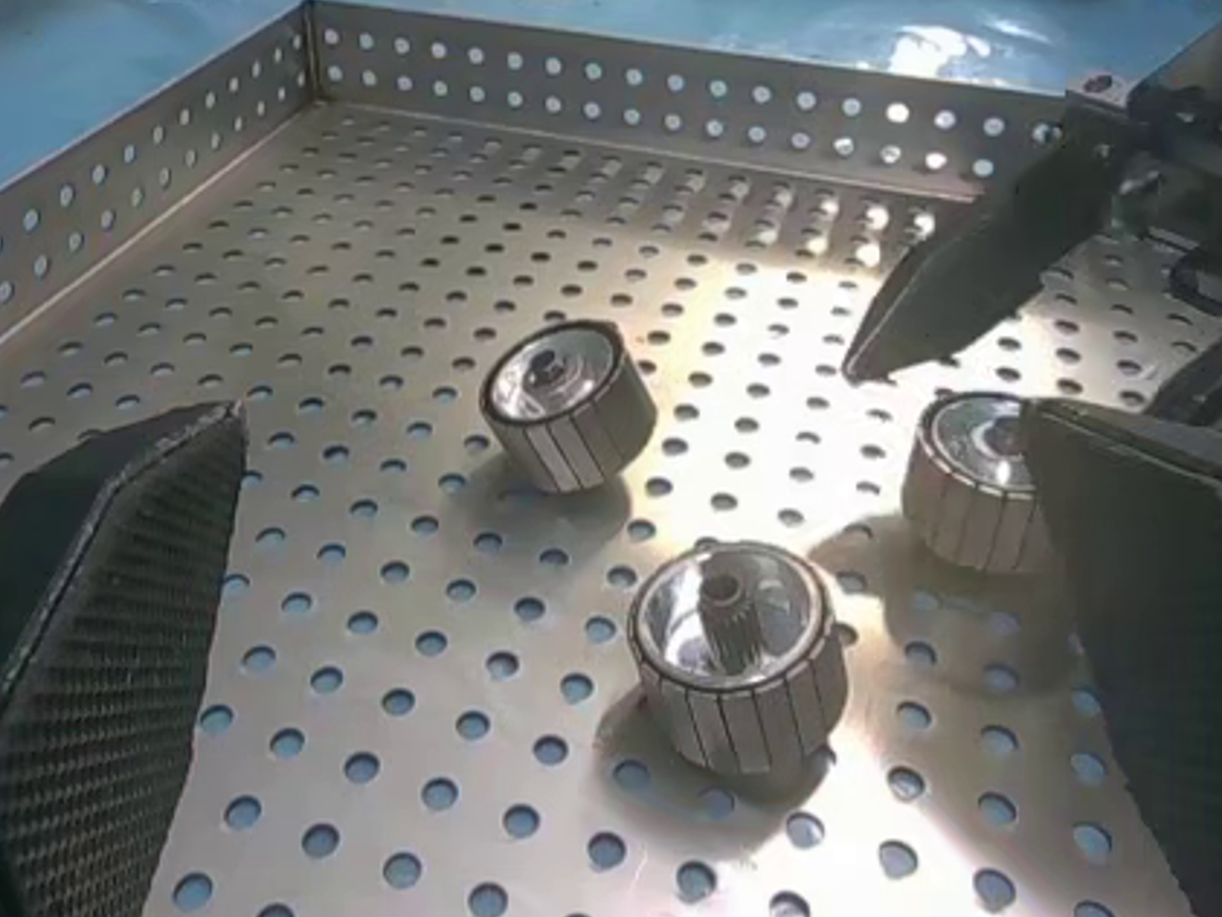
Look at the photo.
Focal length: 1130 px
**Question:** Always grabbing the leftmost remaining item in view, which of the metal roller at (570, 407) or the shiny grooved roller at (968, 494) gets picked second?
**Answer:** the shiny grooved roller

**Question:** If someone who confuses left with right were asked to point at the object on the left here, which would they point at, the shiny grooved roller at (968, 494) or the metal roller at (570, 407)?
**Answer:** the shiny grooved roller

